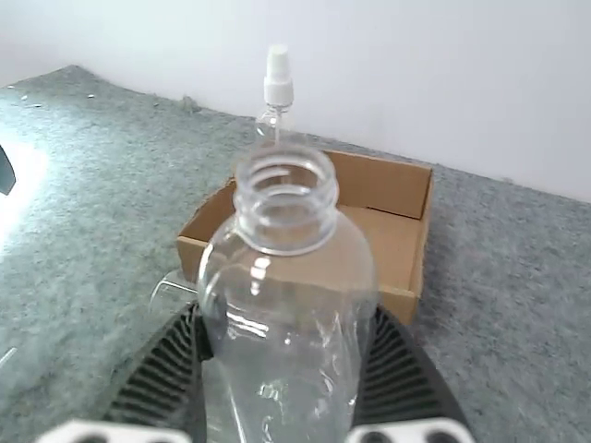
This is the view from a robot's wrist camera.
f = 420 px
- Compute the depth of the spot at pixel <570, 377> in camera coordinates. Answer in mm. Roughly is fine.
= 280
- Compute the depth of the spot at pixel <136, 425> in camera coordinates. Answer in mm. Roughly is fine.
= 79
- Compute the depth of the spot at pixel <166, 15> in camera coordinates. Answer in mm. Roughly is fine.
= 617
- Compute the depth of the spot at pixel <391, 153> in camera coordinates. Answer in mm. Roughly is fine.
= 577
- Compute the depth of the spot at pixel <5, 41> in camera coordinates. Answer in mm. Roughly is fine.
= 786
